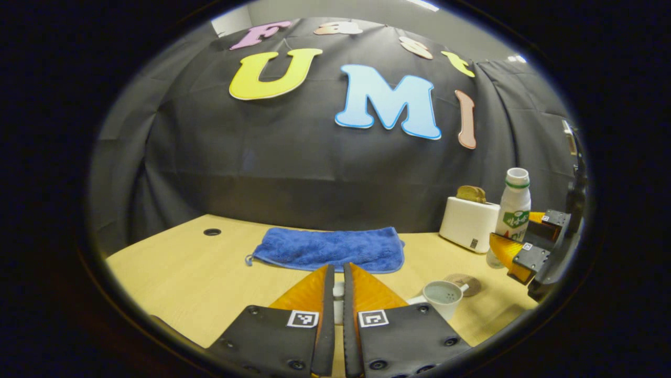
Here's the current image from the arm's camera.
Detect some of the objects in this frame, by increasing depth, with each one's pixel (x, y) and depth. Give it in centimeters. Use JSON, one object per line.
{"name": "blue towel", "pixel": [379, 251], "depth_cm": 40.4}
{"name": "white toaster", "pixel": [468, 224], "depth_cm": 44.7}
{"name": "blue letter M", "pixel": [365, 82], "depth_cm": 52.4}

